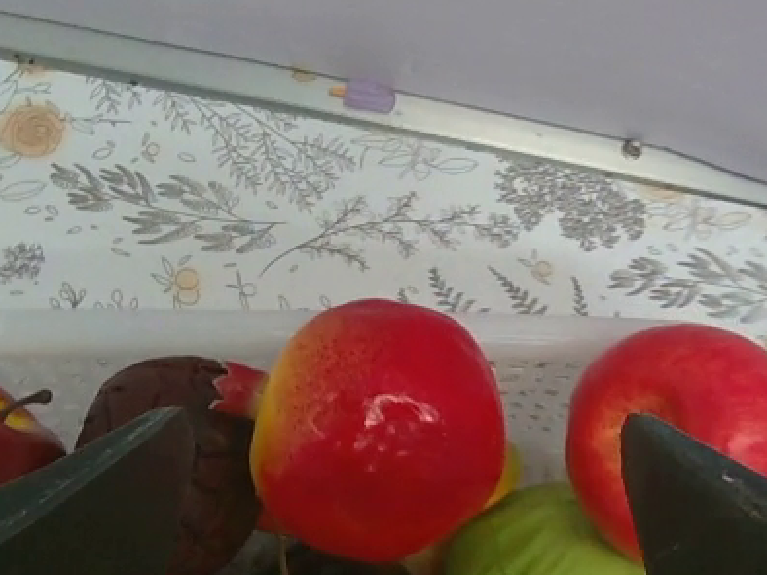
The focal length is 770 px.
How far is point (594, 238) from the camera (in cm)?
39.2
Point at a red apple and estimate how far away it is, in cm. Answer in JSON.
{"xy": [688, 410], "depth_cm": 21.9}
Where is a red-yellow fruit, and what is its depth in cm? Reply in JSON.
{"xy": [376, 425], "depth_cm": 19.6}
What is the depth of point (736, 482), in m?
0.105
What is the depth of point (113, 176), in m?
0.365
